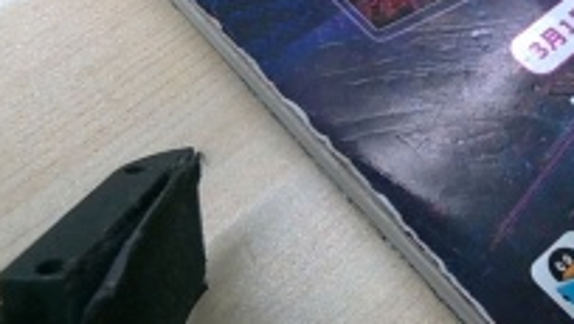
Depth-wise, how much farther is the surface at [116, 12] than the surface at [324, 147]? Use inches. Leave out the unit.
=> 1.2
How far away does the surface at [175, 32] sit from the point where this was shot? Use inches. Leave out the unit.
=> 5.3
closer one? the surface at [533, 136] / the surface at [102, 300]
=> surface at [102, 300]
